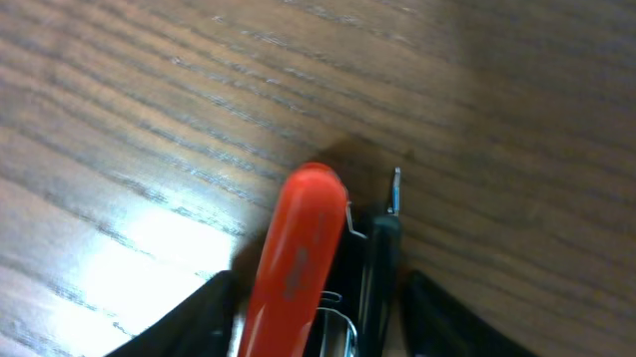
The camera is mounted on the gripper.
Input: Depth reading at the spot at <603, 182>?
Output: 9.6 centimetres.
Input: What's the depth to the spot at <419, 274>?
Output: 9.3 centimetres.
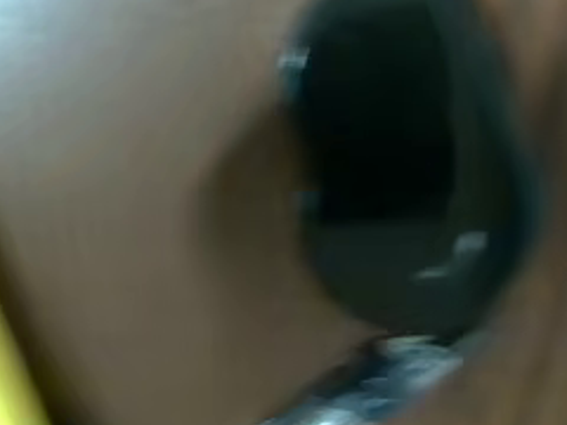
Input: Depth reading at the spot at <390, 246>?
Output: 14.7 centimetres.
Input: What's the depth to the spot at <140, 199>?
Output: 15.8 centimetres.
